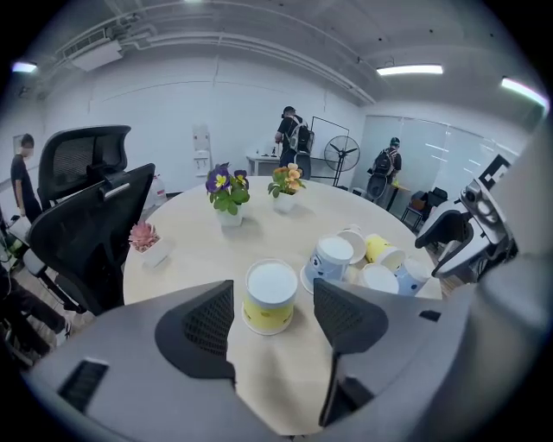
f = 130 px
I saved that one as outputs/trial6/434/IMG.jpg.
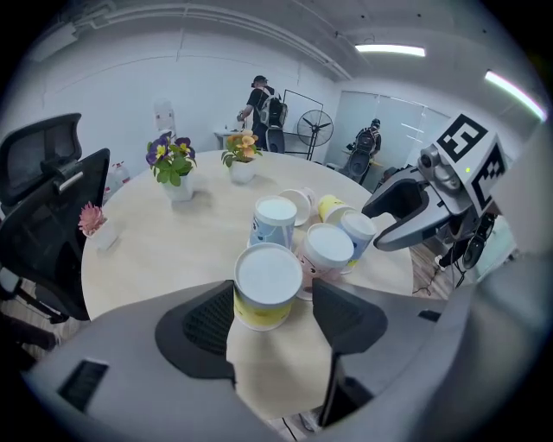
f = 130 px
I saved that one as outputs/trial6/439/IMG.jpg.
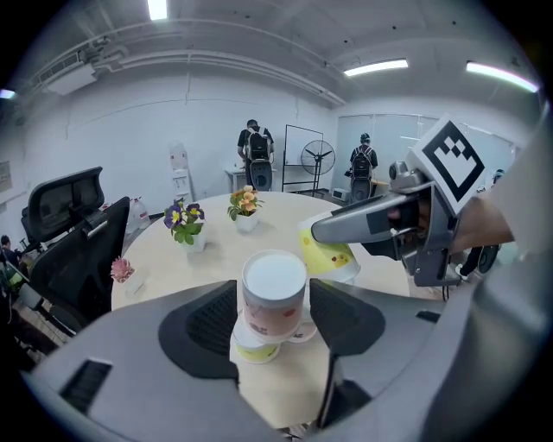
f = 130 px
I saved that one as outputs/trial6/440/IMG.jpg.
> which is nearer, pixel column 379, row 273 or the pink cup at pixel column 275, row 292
the pink cup at pixel column 275, row 292
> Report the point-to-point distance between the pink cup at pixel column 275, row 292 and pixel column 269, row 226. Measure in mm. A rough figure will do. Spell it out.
four hundred six millimetres
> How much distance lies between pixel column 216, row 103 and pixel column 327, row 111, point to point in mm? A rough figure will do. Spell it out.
three thousand one hundred one millimetres
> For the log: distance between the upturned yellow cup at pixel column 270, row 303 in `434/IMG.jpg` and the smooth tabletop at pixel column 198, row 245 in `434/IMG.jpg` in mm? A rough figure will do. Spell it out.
two hundred twenty-two millimetres
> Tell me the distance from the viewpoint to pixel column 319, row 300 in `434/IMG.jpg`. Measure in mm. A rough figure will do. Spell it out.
eighty-four millimetres
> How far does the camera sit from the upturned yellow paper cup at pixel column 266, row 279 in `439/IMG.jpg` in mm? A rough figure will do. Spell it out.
eighty-nine millimetres
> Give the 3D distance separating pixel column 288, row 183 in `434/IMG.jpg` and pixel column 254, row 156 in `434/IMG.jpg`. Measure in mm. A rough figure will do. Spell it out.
two thousand one hundred sixty-nine millimetres
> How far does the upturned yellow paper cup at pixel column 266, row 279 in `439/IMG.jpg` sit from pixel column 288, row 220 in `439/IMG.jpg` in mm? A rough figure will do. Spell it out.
seventy-eight millimetres
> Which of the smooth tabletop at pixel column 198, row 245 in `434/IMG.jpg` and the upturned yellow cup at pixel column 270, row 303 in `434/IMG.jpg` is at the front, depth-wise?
the upturned yellow cup
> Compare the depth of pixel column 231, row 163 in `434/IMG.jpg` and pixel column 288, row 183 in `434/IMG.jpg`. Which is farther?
pixel column 231, row 163 in `434/IMG.jpg`
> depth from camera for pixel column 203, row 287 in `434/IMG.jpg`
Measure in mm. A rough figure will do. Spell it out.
seventy millimetres
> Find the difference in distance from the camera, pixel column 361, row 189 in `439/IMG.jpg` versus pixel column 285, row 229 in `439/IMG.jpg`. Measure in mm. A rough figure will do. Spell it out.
three hundred fifty-three millimetres
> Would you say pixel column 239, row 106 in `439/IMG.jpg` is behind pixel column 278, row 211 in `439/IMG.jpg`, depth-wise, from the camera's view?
yep
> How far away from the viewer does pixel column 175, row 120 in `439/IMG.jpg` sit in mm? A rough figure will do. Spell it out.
one thousand five hundred thirteen millimetres
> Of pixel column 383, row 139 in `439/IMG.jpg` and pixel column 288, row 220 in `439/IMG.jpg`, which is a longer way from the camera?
pixel column 383, row 139 in `439/IMG.jpg`
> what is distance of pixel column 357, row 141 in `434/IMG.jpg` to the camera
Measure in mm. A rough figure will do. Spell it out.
three thousand two hundred one millimetres
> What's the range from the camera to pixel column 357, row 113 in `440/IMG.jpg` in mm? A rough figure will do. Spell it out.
two thousand five hundred seventy-six millimetres
